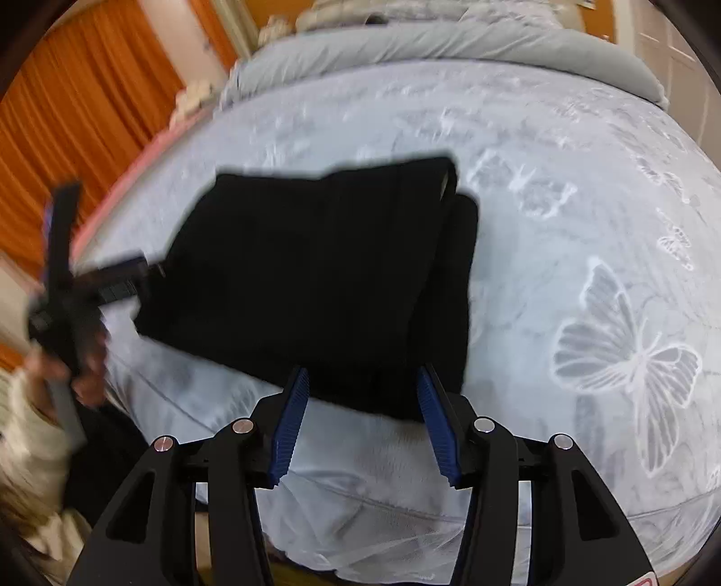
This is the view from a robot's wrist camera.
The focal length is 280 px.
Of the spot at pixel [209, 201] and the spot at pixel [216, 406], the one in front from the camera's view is the spot at pixel [216, 406].
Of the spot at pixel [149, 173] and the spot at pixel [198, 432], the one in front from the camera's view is the spot at pixel [198, 432].
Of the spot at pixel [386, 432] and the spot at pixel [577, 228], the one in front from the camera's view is the spot at pixel [386, 432].
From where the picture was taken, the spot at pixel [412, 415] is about 0.140 m away.
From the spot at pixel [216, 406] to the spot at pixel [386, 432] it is 0.130 m.
